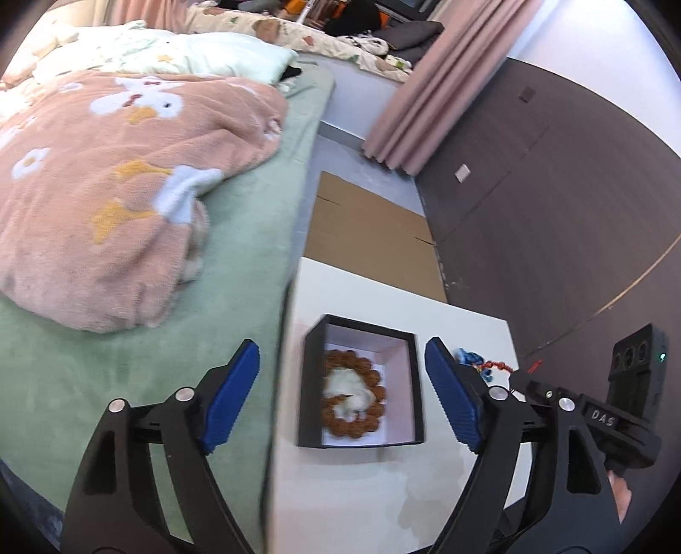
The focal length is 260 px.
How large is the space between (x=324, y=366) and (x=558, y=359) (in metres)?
0.808

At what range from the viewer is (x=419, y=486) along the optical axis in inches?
8.58

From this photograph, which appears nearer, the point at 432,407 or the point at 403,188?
the point at 432,407

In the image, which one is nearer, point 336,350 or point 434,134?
point 336,350

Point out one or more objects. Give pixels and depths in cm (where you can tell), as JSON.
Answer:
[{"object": "green bed", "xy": [128, 384], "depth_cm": 16.2}, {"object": "brown bead bracelet", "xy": [377, 375]}, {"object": "black box", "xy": [313, 384], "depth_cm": 21.0}, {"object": "pink blanket", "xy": [107, 205]}, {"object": "dark panelled wall", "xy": [553, 213], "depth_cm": 71.4}]

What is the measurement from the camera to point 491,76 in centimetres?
110.0

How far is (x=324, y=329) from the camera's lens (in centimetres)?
22.1

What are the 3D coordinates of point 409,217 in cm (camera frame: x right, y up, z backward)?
(39.4, 32.1, -145.0)

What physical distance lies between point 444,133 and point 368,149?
0.521 metres

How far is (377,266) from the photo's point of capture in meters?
1.093

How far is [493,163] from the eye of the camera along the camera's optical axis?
106.6 cm

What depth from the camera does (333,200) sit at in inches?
48.19

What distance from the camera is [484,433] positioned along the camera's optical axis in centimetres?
6.2

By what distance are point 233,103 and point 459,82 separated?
1.436 m

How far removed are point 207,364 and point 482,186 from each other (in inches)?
53.06

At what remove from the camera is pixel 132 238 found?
0.577 feet

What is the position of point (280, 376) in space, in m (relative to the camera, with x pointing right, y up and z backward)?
(-0.061, -0.104, -0.248)

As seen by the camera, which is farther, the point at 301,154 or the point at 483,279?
the point at 483,279
